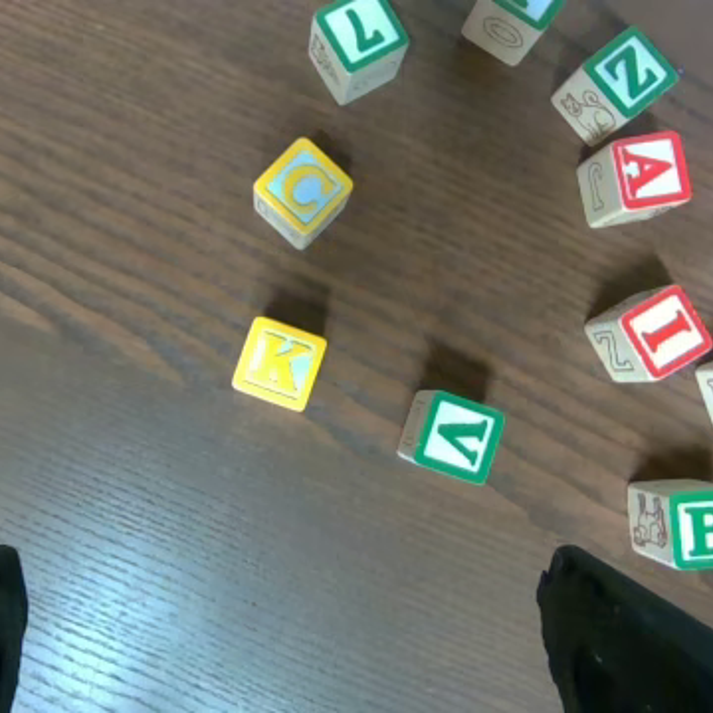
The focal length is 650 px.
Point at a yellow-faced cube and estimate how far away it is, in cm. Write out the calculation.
Pixel: (280, 363)
Edge pixels: (242, 351), (315, 376)
Apparent size = sqrt((315 - 242)^2 + (376 - 351)^2) = 77 px
Physical size: about 3.0 cm
Distance from the camera = focal length * physical size / apparent size = 650 * 3.0 / 77 = 25.3 cm
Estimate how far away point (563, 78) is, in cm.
29.1
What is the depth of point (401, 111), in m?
0.288
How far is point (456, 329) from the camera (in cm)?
28.3
